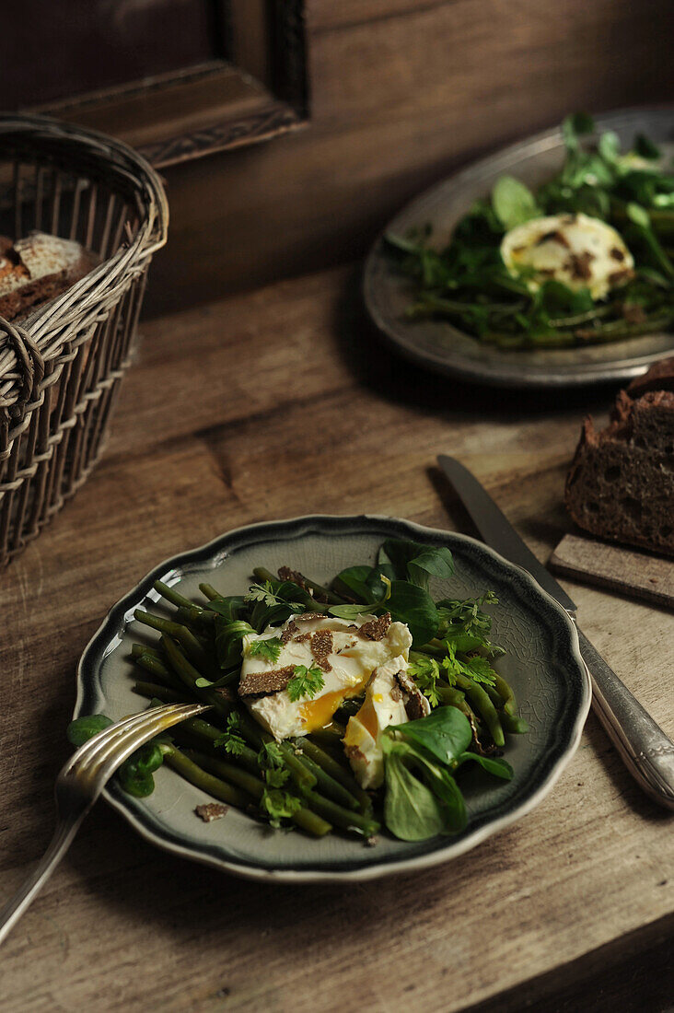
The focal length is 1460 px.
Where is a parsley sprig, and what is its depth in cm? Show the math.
Location: (275, 786)
Edge pixels: (268, 742), (281, 824)
Apparent size = sqrt((281 - 268)^2 + (824 - 742)^2) = 83 px
Physical size ≈ 3.5 cm
Depth = focal length * physical size / apparent size = 1460 * 3.5 / 83 = 61.6 cm
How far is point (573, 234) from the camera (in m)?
0.932
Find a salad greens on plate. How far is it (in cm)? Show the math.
Location: (319, 713)
Edge pixels: (68, 729), (510, 697)
Apparent size = sqrt((510 - 68)^2 + (729 - 697)^2) = 443 px
Physical size ≈ 19.6 cm
Depth = focal length * physical size / apparent size = 1460 * 19.6 / 443 = 64.6 cm
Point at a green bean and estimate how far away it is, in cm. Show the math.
Location: (258, 790)
Edge pixels: (189, 750), (329, 832)
Apparent size = sqrt((329 - 189)^2 + (832 - 750)^2) = 162 px
Physical size ≈ 6.9 cm
Depth = focal length * physical size / apparent size = 1460 * 6.9 / 162 = 62.2 cm
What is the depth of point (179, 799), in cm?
61.8
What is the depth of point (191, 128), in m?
0.946
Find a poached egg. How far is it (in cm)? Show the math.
Location: (322, 650)
Edge pixels: (245, 703), (403, 624)
Apparent size = sqrt((403 - 245)^2 + (703 - 624)^2) = 177 px
Physical size ≈ 7.9 cm
Depth = focal length * physical size / apparent size = 1460 * 7.9 / 177 = 65.2 cm
